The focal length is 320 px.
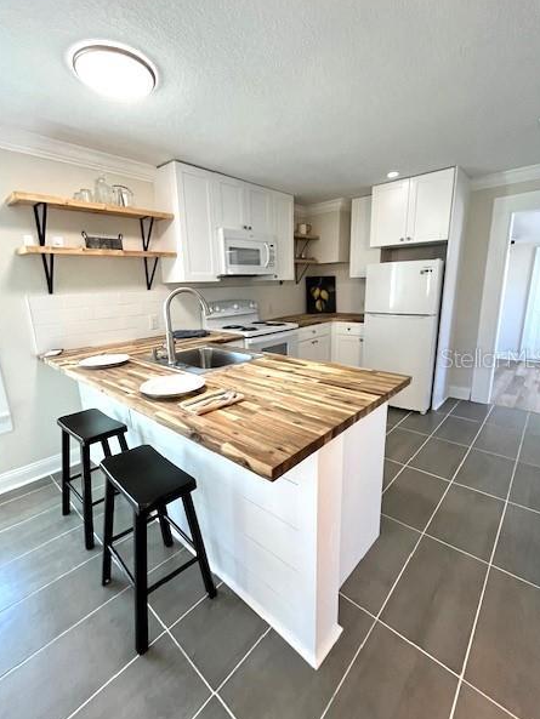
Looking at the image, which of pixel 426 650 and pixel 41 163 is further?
pixel 41 163

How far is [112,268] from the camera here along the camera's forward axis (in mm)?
2500

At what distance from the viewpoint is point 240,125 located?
200cm

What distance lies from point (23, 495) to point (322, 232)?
408 centimetres

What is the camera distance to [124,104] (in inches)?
66.8

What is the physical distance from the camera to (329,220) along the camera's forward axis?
4069mm

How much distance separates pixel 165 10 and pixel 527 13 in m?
1.35

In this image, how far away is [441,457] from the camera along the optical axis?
2.48m

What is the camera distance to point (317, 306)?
449cm

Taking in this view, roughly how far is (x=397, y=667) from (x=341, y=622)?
226mm

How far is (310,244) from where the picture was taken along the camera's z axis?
4.33 m

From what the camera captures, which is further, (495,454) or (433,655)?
(495,454)

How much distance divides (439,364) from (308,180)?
2.29 metres

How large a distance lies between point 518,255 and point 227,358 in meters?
5.78

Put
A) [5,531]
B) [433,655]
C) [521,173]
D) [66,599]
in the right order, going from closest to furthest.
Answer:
[433,655] → [66,599] → [5,531] → [521,173]

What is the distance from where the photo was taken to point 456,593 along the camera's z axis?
1432mm

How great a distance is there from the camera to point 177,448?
151 centimetres

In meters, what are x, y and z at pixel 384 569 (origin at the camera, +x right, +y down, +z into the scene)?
(0.55, 1.02, 1.55)

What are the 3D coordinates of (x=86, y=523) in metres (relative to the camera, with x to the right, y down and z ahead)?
(-0.97, 0.86, 1.65)

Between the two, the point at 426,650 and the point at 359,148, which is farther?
the point at 359,148

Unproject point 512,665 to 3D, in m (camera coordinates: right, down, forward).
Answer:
(0.87, 1.10, 1.16)

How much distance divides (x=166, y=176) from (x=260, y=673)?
3.10 m

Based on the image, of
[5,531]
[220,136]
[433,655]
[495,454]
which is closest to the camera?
[433,655]
